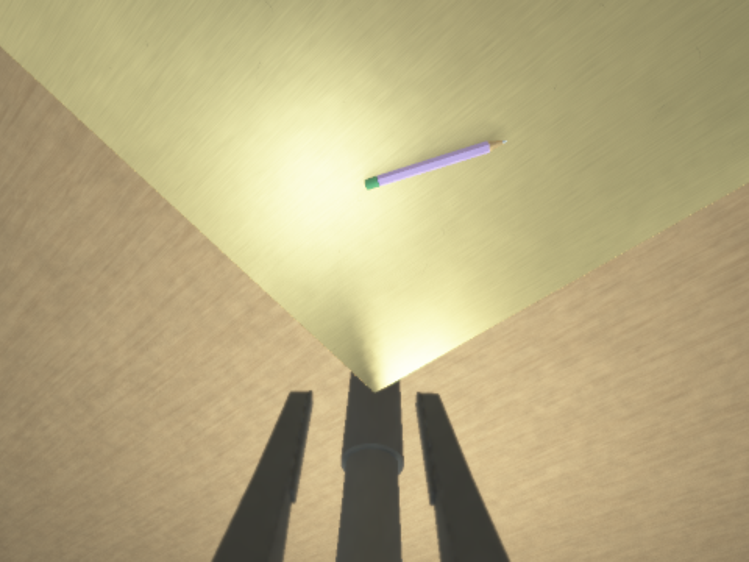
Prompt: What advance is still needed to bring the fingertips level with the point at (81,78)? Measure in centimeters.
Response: 28.3

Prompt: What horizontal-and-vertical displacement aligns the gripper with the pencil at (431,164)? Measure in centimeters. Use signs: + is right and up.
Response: +5.7, +1.7

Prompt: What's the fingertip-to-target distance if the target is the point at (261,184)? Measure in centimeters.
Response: 29.8

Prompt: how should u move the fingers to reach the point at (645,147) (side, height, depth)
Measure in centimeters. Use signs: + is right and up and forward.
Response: +24.2, +3.1, +26.7

